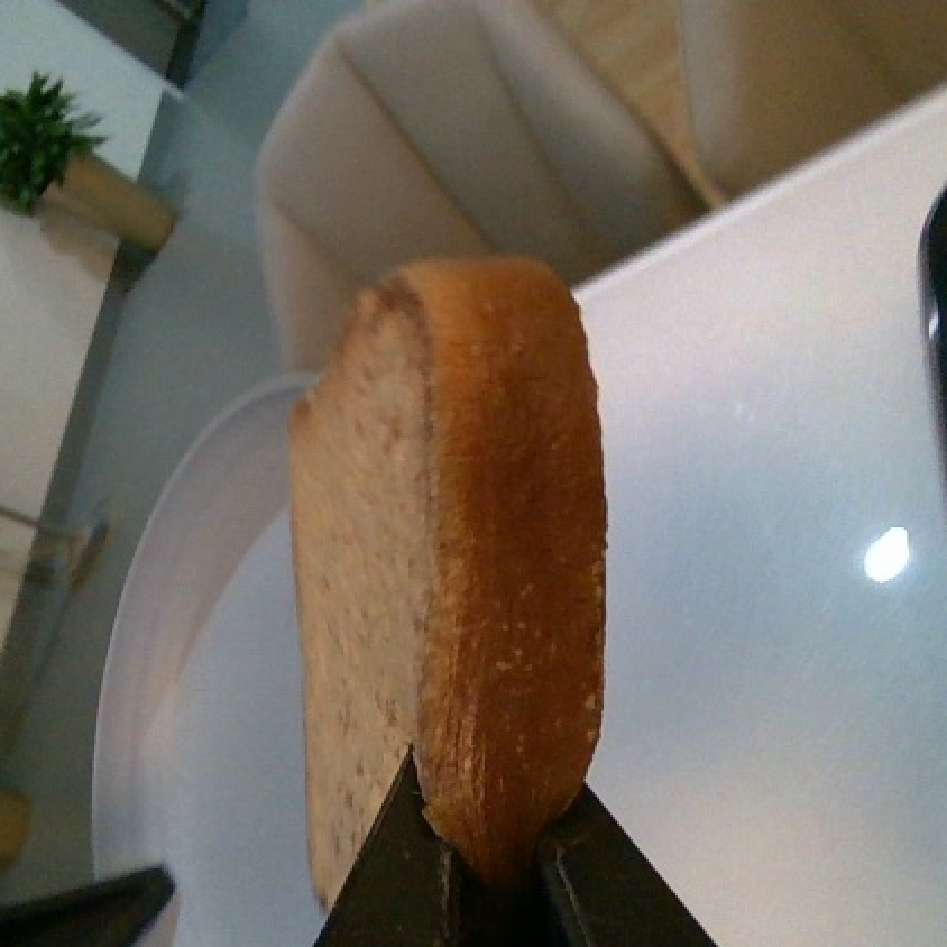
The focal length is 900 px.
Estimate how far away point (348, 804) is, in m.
0.141
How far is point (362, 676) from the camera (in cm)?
13.1
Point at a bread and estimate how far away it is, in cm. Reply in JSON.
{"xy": [445, 443], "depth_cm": 8.2}
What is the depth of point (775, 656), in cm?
45.6
